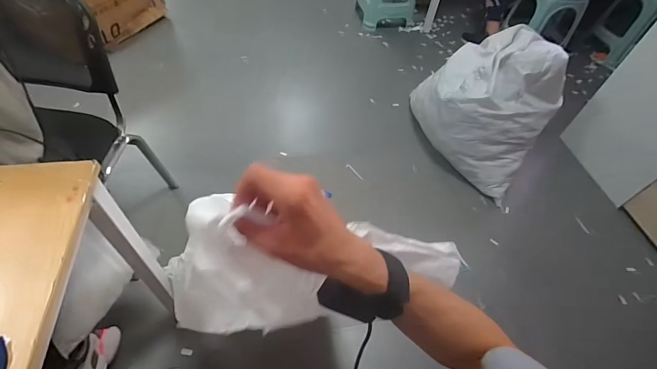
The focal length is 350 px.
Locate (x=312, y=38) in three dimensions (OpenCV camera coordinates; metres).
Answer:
(-0.107, -0.993, 2.369)

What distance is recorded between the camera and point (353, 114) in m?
2.02

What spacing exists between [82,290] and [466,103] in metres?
1.46

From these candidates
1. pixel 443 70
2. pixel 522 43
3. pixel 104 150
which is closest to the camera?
pixel 104 150

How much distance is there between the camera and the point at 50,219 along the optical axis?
53.1 centimetres

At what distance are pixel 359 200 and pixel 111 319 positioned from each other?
109.0 centimetres

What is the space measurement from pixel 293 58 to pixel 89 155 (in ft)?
4.95

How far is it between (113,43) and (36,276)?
83.12 inches

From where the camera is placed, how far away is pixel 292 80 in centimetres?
213.4

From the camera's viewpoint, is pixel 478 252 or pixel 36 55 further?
pixel 36 55

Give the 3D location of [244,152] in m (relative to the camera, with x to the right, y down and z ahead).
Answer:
(-0.475, -0.180, 1.975)

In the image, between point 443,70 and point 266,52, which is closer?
point 443,70

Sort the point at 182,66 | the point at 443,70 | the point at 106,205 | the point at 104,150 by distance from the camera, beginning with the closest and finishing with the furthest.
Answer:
the point at 106,205 < the point at 104,150 < the point at 443,70 < the point at 182,66

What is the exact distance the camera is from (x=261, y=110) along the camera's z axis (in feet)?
6.72

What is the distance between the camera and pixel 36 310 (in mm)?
453

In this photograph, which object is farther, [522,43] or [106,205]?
[522,43]

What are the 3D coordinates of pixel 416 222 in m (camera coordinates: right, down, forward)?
(0.423, 0.185, 1.677)

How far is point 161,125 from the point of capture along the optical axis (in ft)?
6.27

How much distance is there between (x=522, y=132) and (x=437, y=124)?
0.35 meters

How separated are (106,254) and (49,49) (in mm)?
1763

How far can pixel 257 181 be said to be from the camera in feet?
0.95

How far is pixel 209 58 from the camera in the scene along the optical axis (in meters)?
2.11

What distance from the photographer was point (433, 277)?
591 mm
